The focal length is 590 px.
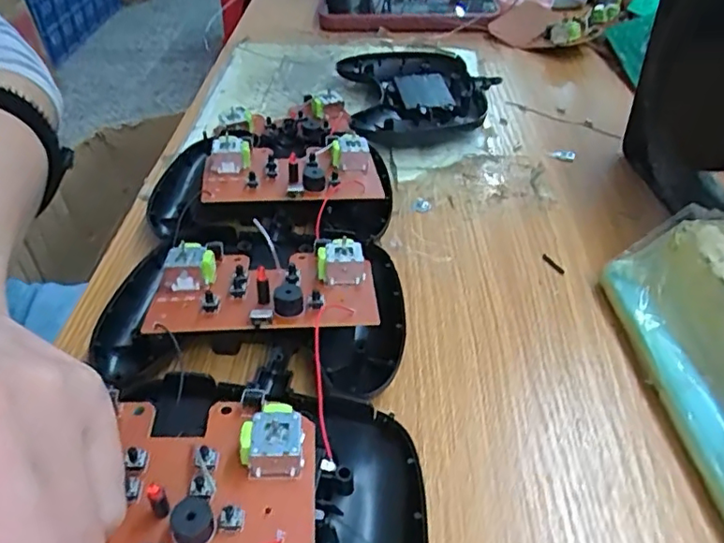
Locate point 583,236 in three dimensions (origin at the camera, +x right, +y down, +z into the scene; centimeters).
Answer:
(11.9, -1.9, 31.4)

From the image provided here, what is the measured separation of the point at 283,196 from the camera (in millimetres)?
300

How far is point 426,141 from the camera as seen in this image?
14.63 inches

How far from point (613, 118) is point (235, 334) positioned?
0.315m

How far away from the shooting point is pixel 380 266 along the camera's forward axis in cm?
26.7

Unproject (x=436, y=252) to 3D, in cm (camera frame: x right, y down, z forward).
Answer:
(3.9, -1.0, 30.4)

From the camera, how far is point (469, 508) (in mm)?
199

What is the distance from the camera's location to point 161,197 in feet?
1.018

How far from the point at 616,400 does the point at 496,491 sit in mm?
67

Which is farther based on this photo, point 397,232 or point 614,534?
point 397,232

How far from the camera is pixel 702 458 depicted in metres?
0.205

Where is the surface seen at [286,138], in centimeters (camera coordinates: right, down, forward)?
(-4.7, -8.2, 36.0)

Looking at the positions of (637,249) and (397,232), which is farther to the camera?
(397,232)

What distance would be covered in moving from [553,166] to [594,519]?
0.755 feet

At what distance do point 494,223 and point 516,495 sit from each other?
16.1 cm

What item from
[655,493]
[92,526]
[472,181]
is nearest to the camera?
[92,526]

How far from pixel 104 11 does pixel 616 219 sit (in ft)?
8.819

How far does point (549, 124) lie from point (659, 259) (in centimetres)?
18.7

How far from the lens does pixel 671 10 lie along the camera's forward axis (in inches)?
12.32

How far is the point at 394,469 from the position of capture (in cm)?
20.1

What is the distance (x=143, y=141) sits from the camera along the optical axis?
93.1 centimetres

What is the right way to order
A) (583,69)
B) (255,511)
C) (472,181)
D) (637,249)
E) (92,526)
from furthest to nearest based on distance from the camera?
(583,69)
(472,181)
(637,249)
(255,511)
(92,526)

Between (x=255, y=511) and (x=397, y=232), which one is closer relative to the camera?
(x=255, y=511)
